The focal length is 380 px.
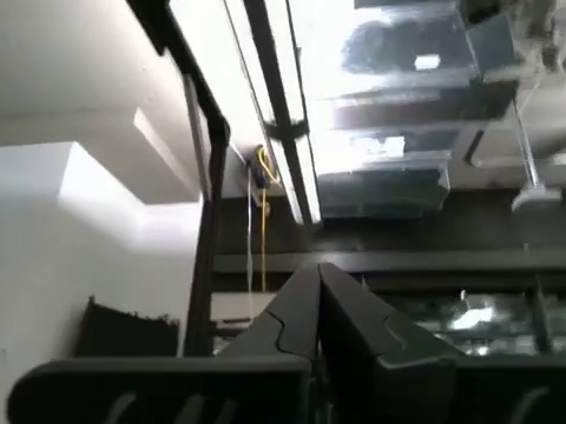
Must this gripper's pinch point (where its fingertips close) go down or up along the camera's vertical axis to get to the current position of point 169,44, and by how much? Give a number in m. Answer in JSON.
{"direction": "up", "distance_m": 0.366}

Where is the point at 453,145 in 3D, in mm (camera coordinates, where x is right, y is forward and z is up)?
(1253, 2791, 490)

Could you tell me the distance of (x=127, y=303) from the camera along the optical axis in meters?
3.693

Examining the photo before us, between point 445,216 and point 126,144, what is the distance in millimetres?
3214

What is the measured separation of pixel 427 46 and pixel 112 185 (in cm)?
319.1

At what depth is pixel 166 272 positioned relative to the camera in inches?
161.02

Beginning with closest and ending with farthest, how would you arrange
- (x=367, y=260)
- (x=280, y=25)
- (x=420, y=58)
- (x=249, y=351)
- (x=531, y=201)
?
(x=249, y=351), (x=280, y=25), (x=420, y=58), (x=531, y=201), (x=367, y=260)

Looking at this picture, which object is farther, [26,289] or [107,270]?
[107,270]

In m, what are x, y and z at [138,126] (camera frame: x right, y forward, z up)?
(-1.239, 3.270, 0.734)

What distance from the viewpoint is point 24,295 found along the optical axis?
2850 millimetres

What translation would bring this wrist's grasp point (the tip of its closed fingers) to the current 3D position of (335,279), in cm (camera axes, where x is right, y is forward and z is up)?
(0.2, -1.8, 0.2)

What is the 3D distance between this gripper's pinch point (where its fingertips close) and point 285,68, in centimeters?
152.7

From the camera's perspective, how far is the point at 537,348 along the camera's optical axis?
11.890 ft

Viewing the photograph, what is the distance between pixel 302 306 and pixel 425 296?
425.1 cm

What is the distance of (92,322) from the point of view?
124.67 inches

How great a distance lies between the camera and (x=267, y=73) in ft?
5.054

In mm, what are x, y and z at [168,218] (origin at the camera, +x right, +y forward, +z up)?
(-1305, 4343, -73)

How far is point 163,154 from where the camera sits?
360.5 centimetres

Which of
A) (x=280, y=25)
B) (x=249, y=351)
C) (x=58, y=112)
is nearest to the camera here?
(x=249, y=351)

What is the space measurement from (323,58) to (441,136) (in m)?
1.152

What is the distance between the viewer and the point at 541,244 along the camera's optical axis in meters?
3.730

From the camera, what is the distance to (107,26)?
250.3 centimetres

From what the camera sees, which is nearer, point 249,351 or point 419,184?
point 249,351

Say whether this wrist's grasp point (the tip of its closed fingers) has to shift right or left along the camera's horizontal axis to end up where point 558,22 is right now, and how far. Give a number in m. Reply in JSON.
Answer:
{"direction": "right", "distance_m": 1.341}

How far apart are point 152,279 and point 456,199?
3325 millimetres

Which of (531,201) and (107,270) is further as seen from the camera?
(107,270)

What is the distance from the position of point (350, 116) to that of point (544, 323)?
115.17 inches
